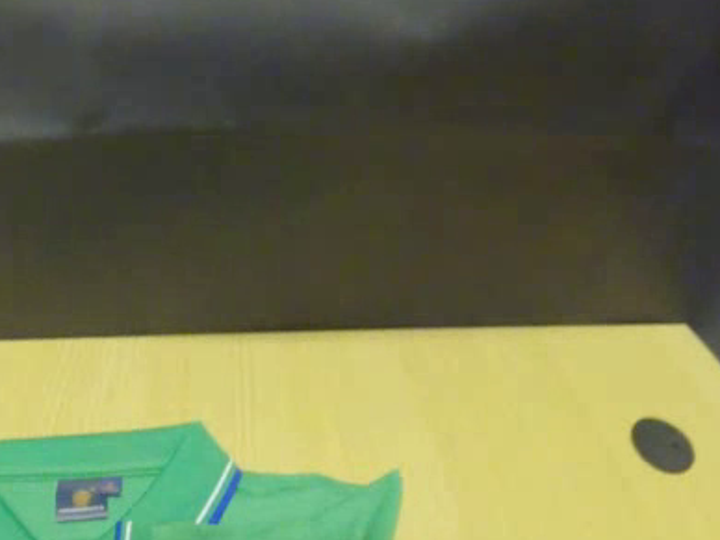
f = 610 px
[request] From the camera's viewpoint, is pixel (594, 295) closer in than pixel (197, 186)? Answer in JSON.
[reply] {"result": false}
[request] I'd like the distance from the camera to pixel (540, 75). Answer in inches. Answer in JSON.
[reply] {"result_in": 12.9}
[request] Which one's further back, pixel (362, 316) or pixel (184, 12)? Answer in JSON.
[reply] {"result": "pixel (362, 316)"}
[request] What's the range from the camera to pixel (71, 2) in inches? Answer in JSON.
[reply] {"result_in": 10.2}
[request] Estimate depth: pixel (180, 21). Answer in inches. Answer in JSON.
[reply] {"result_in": 10.8}
